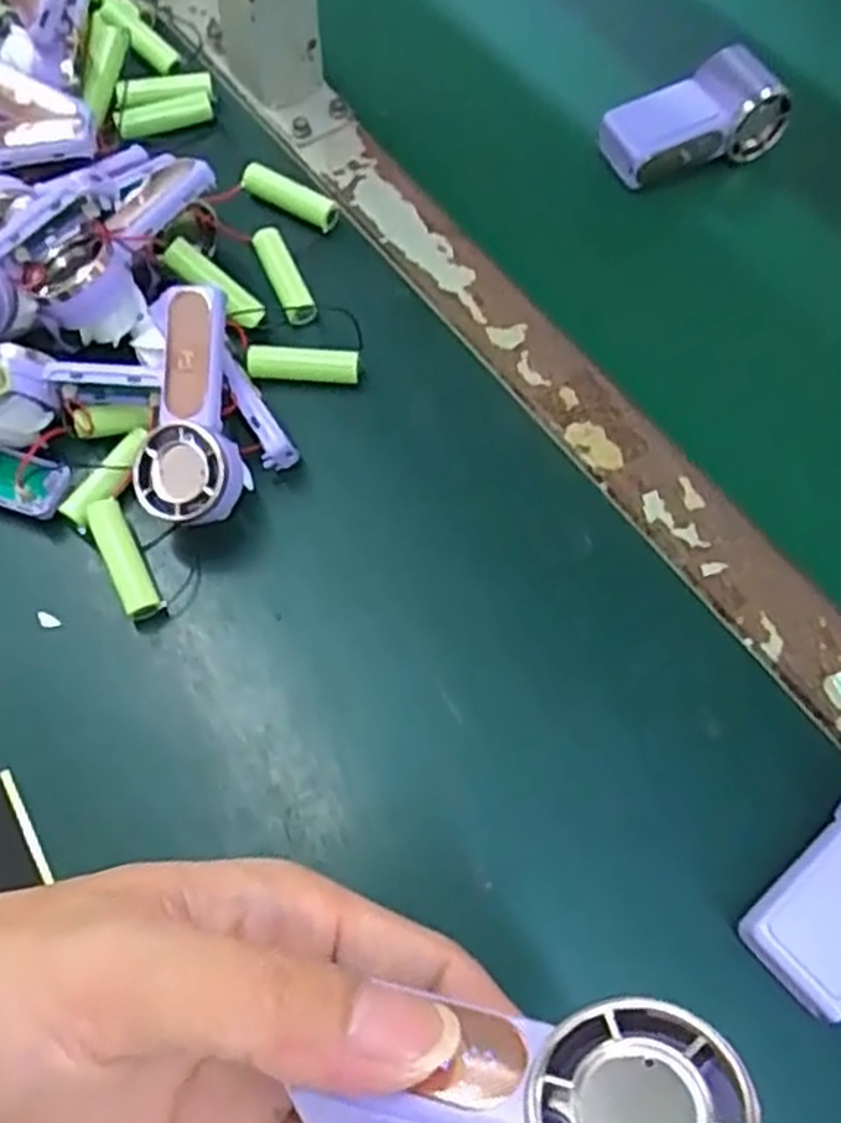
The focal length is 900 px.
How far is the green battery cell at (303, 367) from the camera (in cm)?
40.9
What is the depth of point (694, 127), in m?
0.448
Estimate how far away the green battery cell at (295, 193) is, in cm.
44.9
